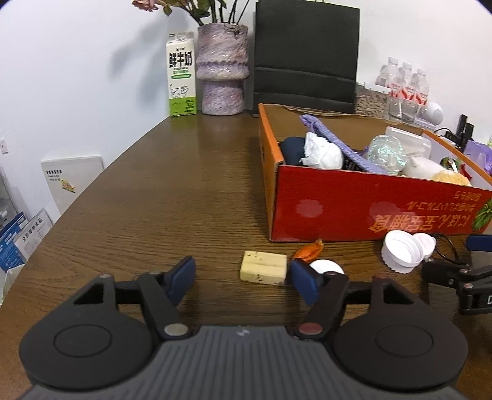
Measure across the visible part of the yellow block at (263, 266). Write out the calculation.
True span ≈ 2.3 cm
Edges: (262, 283), (265, 252)
Span in pixels = √((265 - 262)² + (283 - 252)²) = 31 px
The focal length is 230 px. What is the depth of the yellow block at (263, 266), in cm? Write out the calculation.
Depth = focal length × true span / span in pixels = 230 × 2.3 / 31 = 17.1 cm
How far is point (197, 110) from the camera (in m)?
0.596
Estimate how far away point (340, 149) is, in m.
0.205
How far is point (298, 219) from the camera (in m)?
0.174
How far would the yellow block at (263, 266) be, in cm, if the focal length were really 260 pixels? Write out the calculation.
Depth = focal length × true span / span in pixels = 260 × 2.3 / 31 = 19.3 cm
